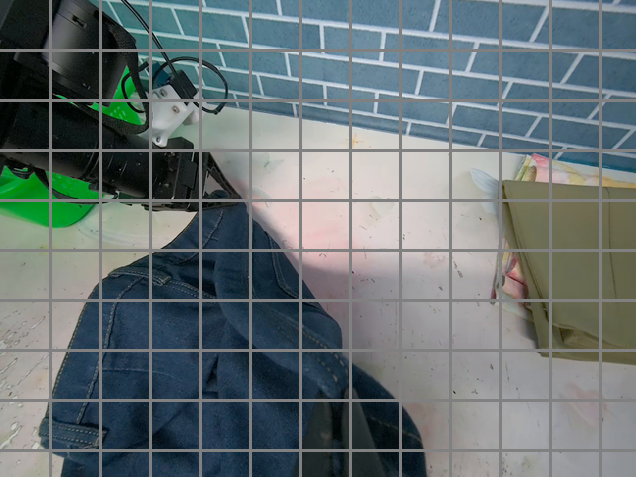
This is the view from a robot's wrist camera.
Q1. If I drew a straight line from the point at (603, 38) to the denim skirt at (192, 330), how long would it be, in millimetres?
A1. roughly 559 mm

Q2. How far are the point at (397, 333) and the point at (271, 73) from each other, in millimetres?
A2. roughly 452 mm

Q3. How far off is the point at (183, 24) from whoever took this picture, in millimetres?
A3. roughly 473 mm

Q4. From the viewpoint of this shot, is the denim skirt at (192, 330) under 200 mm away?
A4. no

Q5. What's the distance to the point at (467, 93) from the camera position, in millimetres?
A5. roughly 409 mm

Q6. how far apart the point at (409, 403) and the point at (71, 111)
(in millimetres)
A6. roughly 363 mm

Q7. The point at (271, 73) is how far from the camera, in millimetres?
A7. roughly 490 mm

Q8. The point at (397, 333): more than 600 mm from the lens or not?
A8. no

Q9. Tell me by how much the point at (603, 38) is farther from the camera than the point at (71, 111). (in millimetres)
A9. roughly 105 mm

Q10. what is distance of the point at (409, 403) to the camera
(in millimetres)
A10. roughly 259 mm

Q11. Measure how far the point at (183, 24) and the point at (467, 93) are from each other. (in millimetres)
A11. roughly 473 mm

